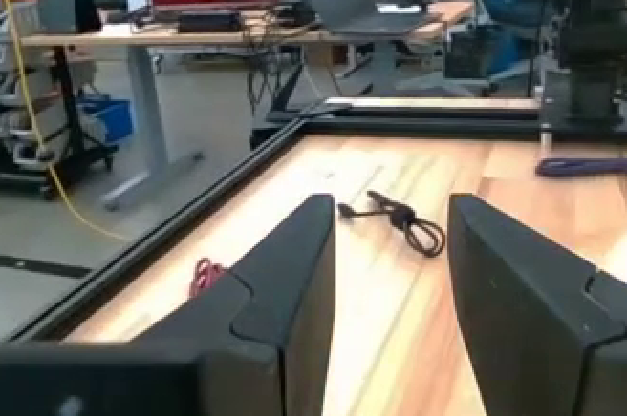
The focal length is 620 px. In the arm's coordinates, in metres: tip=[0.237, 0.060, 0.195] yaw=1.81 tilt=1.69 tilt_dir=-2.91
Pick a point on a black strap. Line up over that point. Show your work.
Black strap: at (425, 235)
Where the gripper would land: below the picture
Error right in the picture ≈ 0.053 m
Error up in the picture ≈ 0.404 m
Picture right, in the arm's axes = (cos(yaw), sin(yaw)) = (cos(1.81), sin(1.81)) = (-0.237, 0.972)
Picture up, in the arm's axes = (-sin(yaw), cos(yaw)) = (-0.972, -0.237)
Move = error right × picture right + error up × picture up = 0.053 × (-0.237, 0.972) + 0.404 × (-0.972, -0.237) = (-0.405, -0.044) m
New position = tip + move = (0.237, 0.060) + (-0.405, -0.044) = (-0.168, 0.016) m
Distance to move = √((-0.405)² + (-0.044)²) = 0.407 m
Lined up to begin with (within 0.02 m)? 0.407 ≥ 0.02, so no
